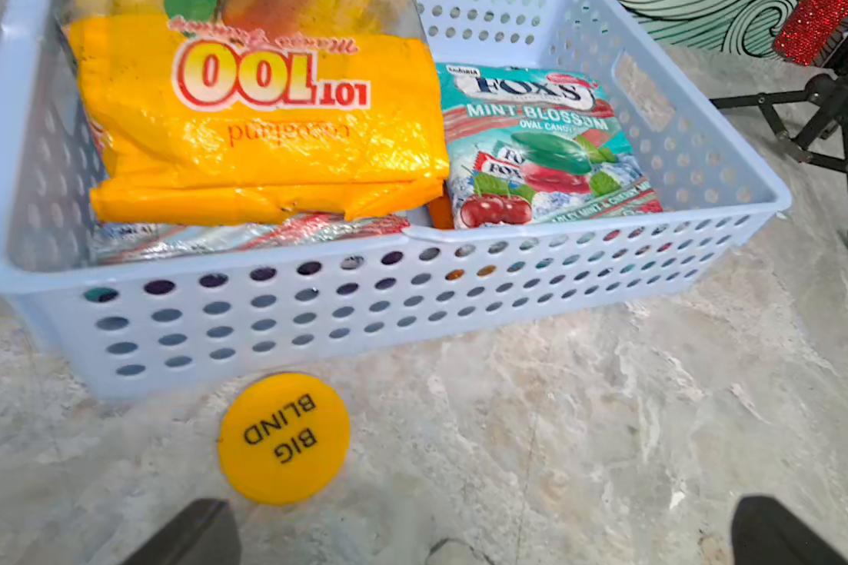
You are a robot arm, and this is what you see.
Input: What distance lies between the light blue basket at column 393, row 311 and the tips of the gripper? (Unit: mm)
Output: 134
Input: Along the approach vector, what's the offset from the TCP to the yellow bag at column 247, row 81? (Unit: mm)
Output: 136
Input: Give me the in-plane correction for aiming the gripper at the yellow bag at column 247, row 81. (Unit: mm) Positive means right and up.
Output: -89, 47
